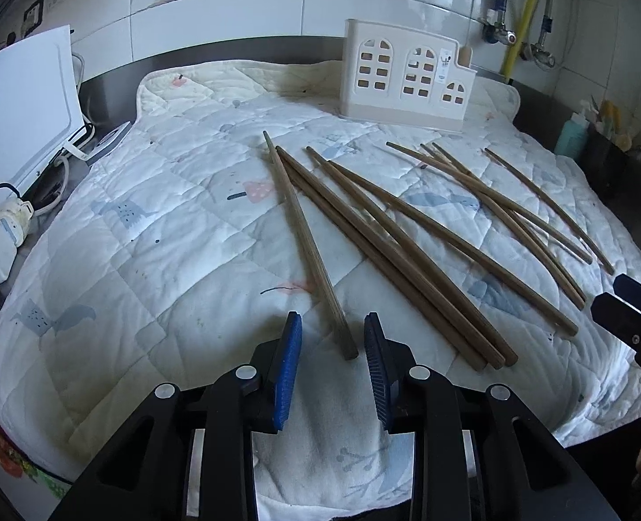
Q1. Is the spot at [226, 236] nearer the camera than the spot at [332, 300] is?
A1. No

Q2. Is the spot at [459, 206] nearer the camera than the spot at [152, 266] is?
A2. No

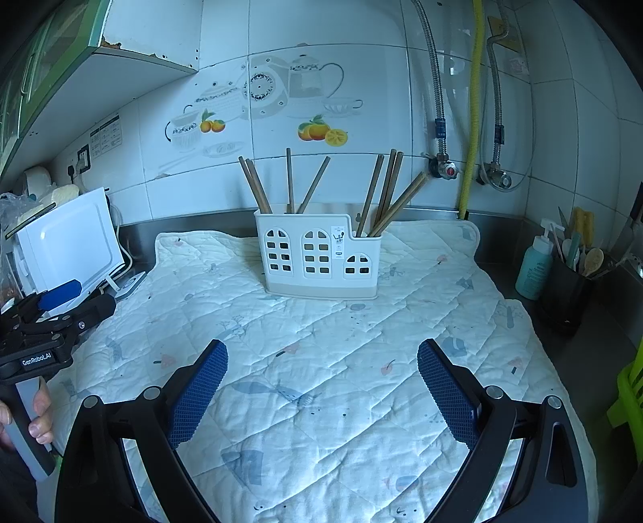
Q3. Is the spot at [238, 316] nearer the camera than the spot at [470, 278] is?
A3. Yes

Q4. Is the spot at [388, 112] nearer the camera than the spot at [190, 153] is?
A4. Yes

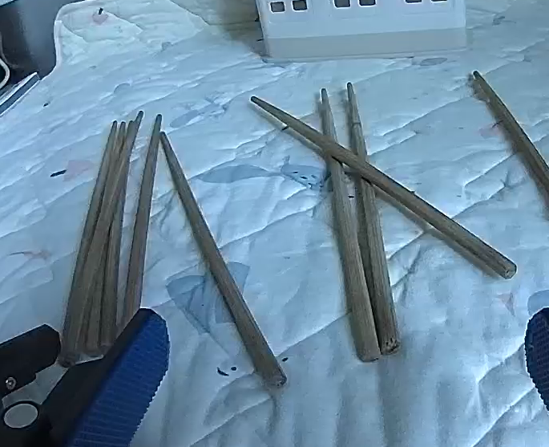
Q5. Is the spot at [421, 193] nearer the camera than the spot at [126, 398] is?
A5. No

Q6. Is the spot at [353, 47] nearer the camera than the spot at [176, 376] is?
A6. No

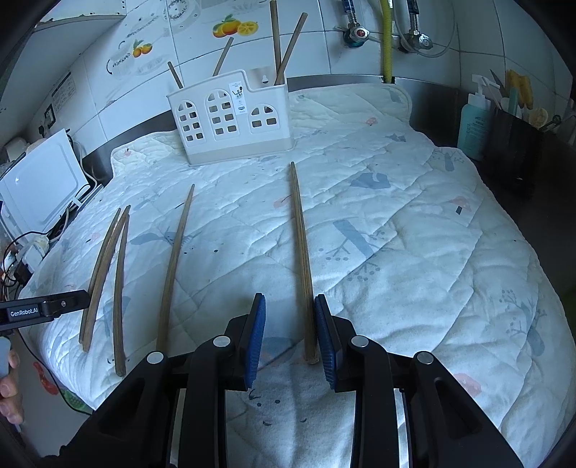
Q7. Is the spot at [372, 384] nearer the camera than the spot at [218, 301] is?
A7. Yes

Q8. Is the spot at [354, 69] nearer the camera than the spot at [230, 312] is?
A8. No

